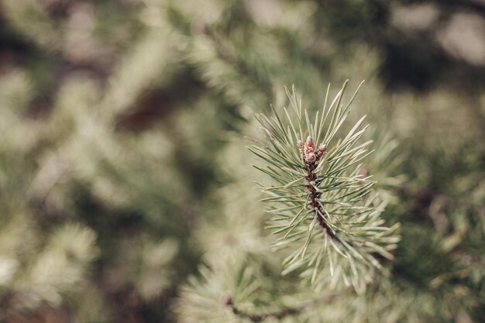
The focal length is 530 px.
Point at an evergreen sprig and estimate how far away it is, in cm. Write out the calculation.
Location: (323, 194)
Edge pixels: (292, 89), (357, 290)
Apparent size = √((357 - 292)² + (290 - 89)²) = 211 px
True size ≈ 12.5 cm
Depth = focal length · true size / apparent size = 530 · 12.5 / 211 = 31.4 cm
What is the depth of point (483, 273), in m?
0.395
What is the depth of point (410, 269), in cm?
38.2
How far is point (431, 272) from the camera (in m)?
0.387
